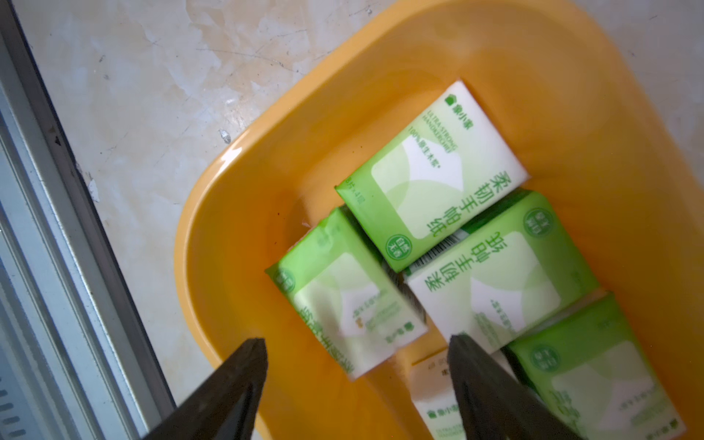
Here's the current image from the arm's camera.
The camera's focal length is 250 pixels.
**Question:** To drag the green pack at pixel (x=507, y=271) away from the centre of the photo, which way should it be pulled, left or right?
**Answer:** right

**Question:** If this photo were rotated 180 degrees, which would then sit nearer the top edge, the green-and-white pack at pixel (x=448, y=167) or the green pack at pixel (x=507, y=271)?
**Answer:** the green pack

